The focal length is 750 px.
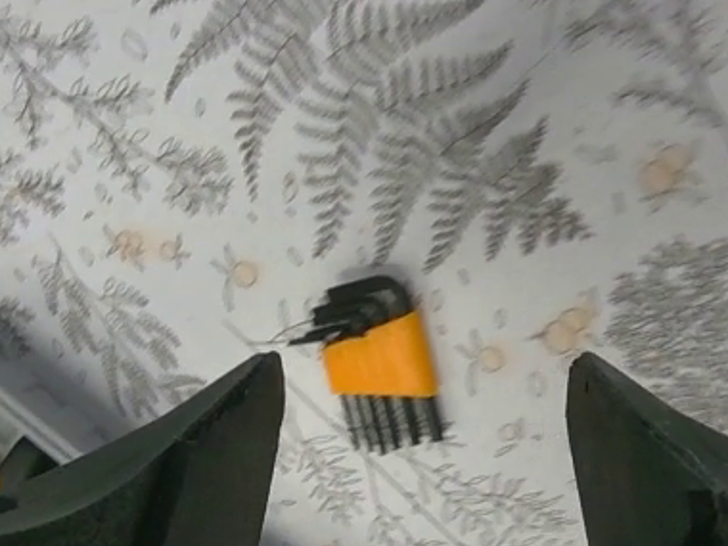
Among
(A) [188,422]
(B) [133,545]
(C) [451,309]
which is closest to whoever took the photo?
(B) [133,545]

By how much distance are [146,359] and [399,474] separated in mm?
99

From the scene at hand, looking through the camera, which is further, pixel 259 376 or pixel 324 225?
pixel 324 225

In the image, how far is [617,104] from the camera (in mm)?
227

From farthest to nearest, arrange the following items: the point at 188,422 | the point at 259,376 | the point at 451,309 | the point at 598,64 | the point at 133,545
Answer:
the point at 451,309 > the point at 598,64 > the point at 259,376 > the point at 188,422 > the point at 133,545

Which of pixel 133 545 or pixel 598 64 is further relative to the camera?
pixel 598 64

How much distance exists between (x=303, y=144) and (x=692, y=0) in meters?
0.128

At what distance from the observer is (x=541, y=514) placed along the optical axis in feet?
0.842

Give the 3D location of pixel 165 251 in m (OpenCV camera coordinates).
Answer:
(-0.068, -0.007, 0.264)

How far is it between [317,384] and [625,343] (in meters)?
0.105

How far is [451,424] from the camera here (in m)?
0.256

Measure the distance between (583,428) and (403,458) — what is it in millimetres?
141

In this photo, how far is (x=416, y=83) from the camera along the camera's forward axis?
0.237 metres

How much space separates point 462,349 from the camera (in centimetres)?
25.1

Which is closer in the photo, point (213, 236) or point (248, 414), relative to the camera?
point (248, 414)

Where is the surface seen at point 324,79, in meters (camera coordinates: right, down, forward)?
(-0.012, -0.062, 0.243)

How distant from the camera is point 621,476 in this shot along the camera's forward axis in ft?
0.340

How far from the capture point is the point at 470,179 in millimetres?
240

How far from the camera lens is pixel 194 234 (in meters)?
0.261

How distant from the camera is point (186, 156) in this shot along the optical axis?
256mm

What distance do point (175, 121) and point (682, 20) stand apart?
16.5 centimetres

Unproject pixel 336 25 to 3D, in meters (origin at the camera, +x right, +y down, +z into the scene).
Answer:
(-0.009, -0.078, 0.239)

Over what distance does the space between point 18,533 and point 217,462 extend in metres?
0.047
